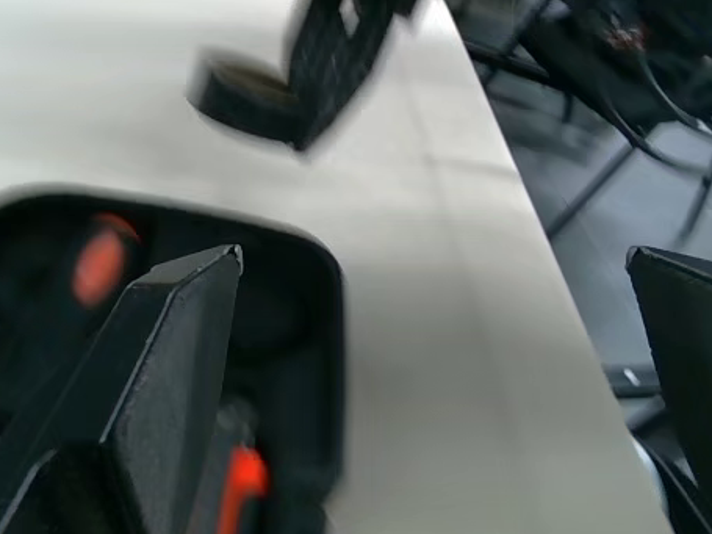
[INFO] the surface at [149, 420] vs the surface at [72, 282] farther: the surface at [72, 282]
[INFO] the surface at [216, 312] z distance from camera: 9.3 centimeters
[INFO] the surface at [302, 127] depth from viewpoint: 23.3 centimeters
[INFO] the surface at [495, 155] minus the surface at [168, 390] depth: 29.0 centimeters
